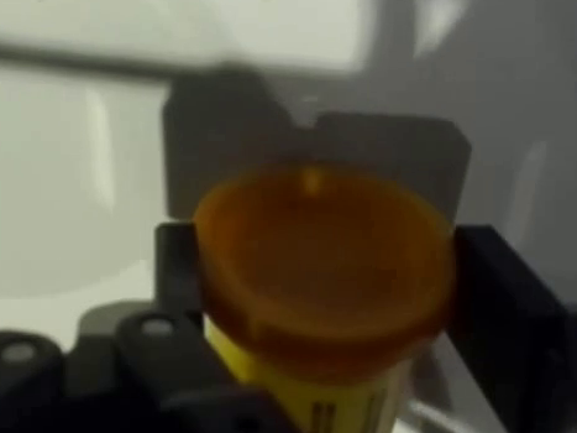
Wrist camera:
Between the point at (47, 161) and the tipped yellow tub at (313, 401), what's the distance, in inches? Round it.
roughly 3 inches
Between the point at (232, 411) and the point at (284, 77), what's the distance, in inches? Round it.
roughly 4 inches
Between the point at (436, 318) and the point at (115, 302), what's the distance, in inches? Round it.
roughly 3 inches
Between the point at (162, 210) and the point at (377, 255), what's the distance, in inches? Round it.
roughly 2 inches
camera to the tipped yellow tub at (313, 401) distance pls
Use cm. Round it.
roughly 16 centimetres
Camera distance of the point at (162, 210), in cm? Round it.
roughly 20 centimetres
